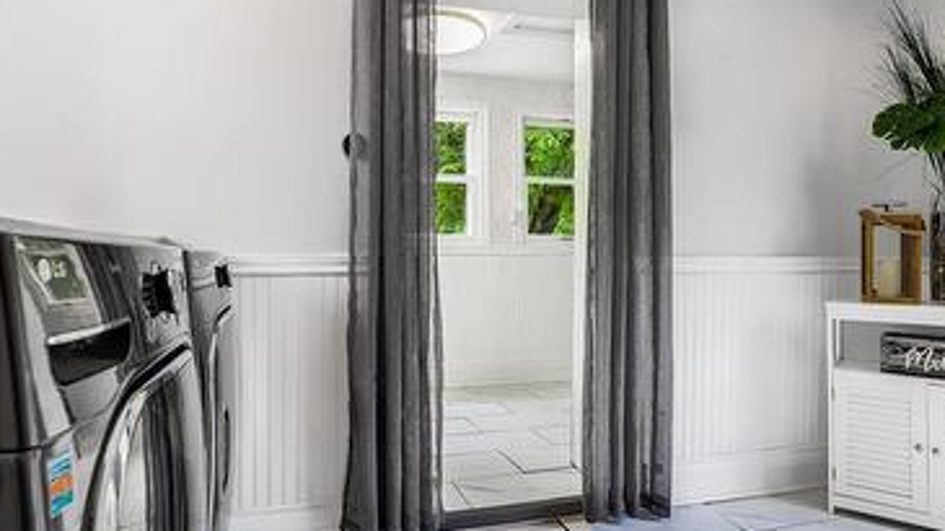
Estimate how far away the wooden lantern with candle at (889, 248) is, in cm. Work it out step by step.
Edges: (892, 205), (892, 303)
Physical span ~ 37.0 cm
Span in the image = 303 - 205 = 98 px
Focal length ~ 620 px
Distance from the camera = focal length * physical span / span in the image = 620 * 37.0 / 98 = 234.1 cm
